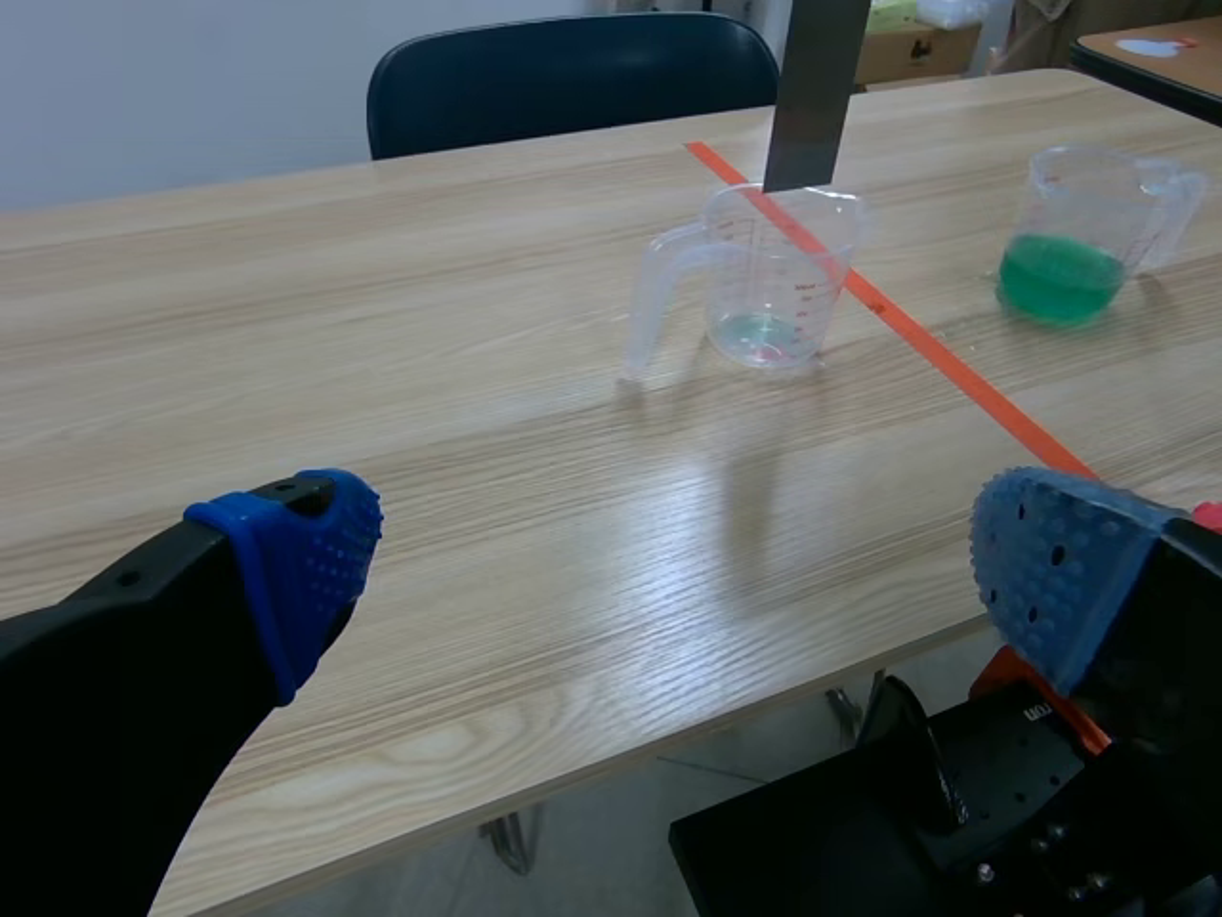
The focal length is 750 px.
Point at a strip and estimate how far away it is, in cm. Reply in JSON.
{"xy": [818, 86], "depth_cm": 34.1}
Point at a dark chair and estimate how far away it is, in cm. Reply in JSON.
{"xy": [573, 67], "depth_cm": 75.6}
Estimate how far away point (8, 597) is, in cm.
34.0
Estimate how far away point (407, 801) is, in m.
0.28
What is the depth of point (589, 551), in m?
0.36
